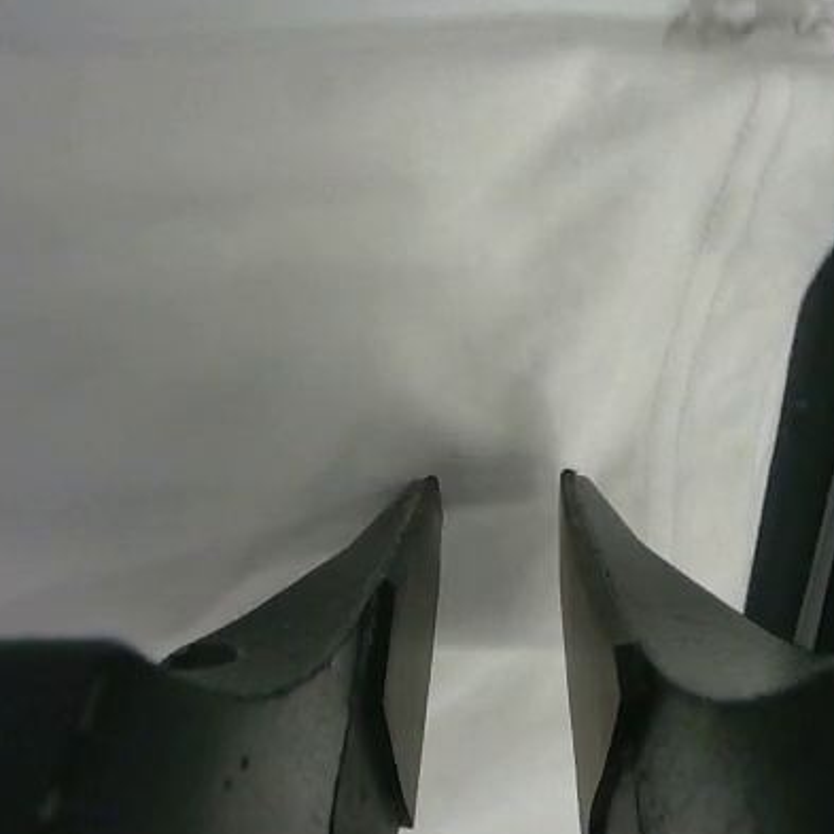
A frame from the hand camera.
* **the cloth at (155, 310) from gripper fingertips:** 6.4 centimetres
